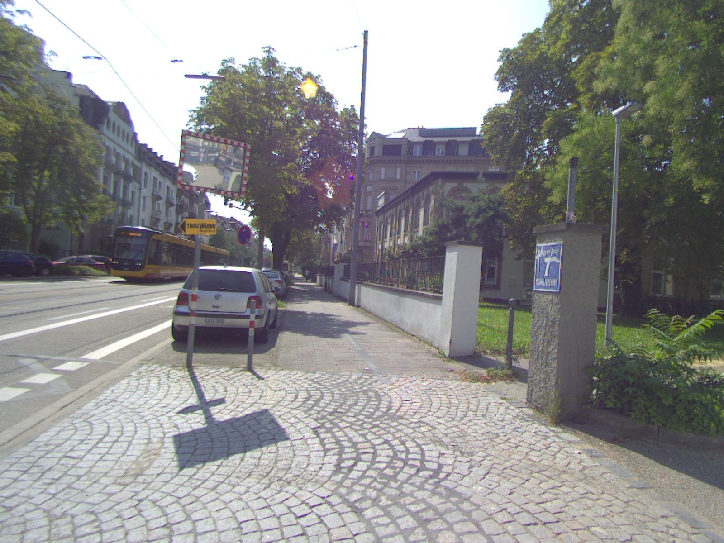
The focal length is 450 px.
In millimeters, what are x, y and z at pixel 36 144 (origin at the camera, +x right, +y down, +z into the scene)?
(-20282, -7636, 28861)

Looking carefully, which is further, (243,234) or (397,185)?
(397,185)

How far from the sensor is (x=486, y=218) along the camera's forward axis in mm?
20679

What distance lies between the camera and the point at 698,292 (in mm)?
23936

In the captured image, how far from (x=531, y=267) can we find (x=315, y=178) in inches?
1039

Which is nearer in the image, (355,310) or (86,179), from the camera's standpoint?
(355,310)

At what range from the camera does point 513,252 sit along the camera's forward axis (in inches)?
997

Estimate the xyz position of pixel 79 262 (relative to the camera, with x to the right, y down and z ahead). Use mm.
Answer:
(-22403, -716, 36501)

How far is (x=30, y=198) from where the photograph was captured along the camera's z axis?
34493mm

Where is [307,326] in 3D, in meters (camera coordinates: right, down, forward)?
(-1.25, 1.22, 10.29)

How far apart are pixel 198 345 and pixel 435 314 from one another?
4.16 metres

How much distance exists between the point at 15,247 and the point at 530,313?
48.7m

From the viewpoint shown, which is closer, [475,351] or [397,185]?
[475,351]

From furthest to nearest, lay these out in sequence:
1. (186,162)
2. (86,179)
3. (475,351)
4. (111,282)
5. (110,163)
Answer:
1. (110,163)
2. (86,179)
3. (111,282)
4. (475,351)
5. (186,162)

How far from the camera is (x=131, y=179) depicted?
66130mm

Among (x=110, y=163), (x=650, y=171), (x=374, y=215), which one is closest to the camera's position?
(x=650, y=171)

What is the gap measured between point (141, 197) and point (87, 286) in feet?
189

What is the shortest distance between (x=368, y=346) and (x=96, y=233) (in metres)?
55.8

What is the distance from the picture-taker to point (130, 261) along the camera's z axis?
94.0 feet

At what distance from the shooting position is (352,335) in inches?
358

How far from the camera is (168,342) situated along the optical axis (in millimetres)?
7781

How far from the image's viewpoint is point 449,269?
7546 mm

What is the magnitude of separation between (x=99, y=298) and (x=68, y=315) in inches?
203
